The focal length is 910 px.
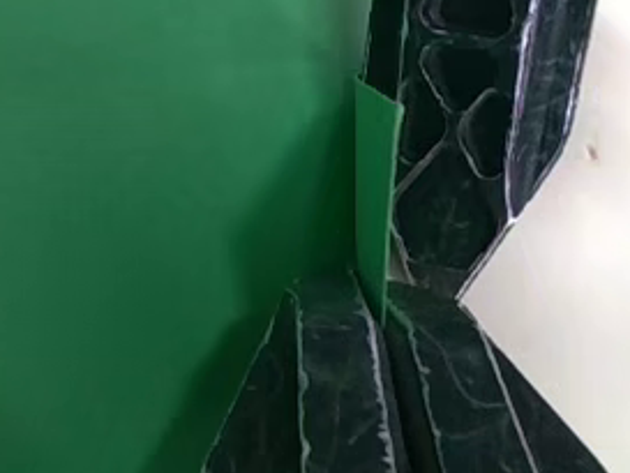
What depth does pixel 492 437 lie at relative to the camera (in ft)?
0.227

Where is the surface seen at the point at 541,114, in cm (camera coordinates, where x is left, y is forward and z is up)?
(-2.7, 10.8, 1.5)

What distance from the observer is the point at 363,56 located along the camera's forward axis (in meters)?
0.126

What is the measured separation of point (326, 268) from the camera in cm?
11.1

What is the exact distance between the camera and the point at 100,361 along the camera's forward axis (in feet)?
0.276

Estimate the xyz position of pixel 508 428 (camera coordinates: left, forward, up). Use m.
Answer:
(-0.015, 0.071, -0.015)

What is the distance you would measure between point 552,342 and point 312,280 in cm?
7.7

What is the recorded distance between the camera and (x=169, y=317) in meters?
0.091

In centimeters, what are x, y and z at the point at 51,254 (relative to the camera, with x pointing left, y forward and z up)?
(2.4, 8.2, -0.2)

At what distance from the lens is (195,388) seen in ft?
0.302

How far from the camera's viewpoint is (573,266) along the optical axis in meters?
0.174

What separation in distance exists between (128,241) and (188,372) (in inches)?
0.58

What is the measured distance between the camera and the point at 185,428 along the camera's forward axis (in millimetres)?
90

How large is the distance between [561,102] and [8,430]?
7.2cm

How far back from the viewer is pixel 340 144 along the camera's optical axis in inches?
4.63
